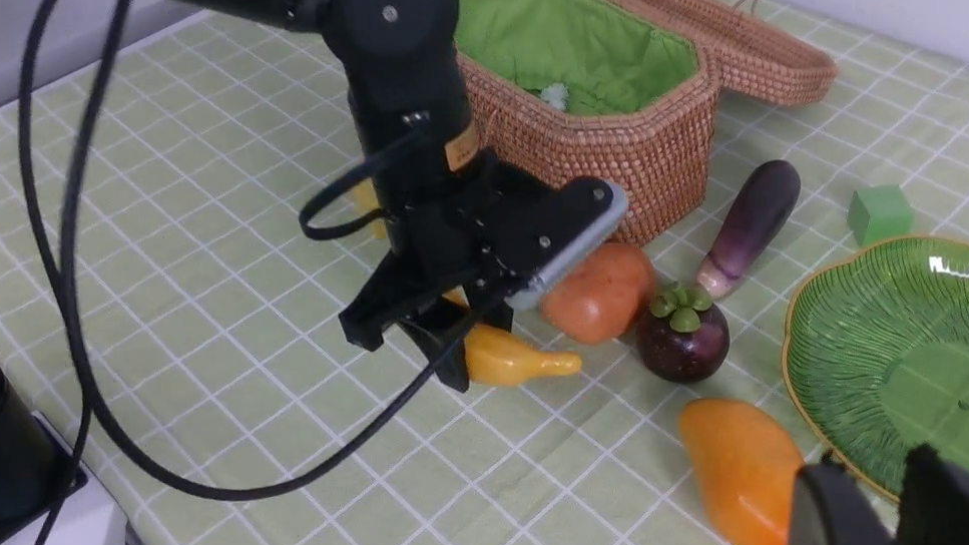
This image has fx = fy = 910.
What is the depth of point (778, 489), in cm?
51.8
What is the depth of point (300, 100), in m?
0.91
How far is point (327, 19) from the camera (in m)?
0.40
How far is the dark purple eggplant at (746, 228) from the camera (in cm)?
70.0
